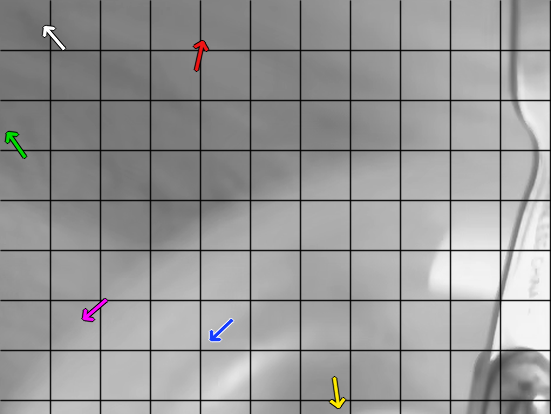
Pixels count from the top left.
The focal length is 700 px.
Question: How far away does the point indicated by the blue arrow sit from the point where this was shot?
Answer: 19.9 cm

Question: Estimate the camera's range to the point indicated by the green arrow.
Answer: 20.5 cm

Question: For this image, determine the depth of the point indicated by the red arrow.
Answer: 21.4 cm

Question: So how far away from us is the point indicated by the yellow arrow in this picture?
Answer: 19.7 cm

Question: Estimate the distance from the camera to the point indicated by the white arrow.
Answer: 21.2 cm

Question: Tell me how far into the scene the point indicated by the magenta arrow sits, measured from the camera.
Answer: 19.7 cm

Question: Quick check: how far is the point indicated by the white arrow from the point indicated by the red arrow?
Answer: 4.5 cm

